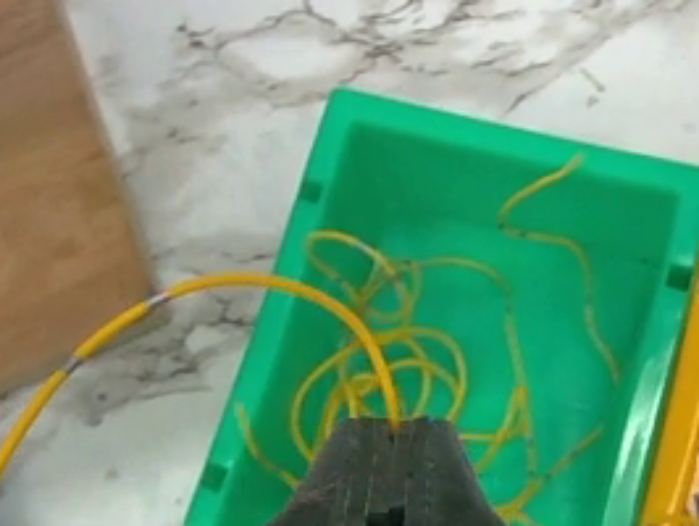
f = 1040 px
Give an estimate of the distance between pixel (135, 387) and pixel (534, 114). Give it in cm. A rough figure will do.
~18 cm

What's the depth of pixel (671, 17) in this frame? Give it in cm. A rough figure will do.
~40 cm

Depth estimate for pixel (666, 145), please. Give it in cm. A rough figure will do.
~38 cm

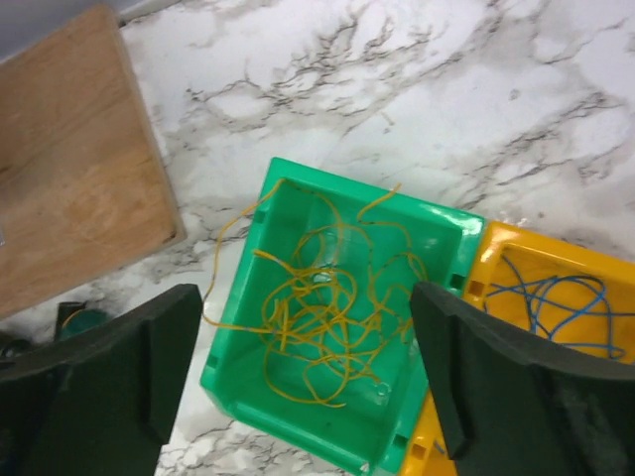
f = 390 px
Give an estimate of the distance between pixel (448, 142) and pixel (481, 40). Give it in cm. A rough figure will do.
~7 cm

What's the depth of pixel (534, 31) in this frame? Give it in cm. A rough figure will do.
~26 cm

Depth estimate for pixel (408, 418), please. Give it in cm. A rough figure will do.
~20 cm

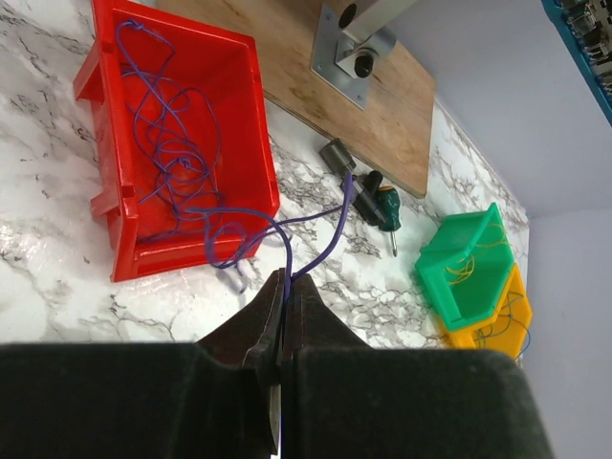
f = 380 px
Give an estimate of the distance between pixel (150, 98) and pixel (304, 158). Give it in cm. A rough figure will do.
~18 cm

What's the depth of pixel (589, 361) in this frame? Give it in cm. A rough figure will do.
~77 cm

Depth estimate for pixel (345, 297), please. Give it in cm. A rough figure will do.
~46 cm

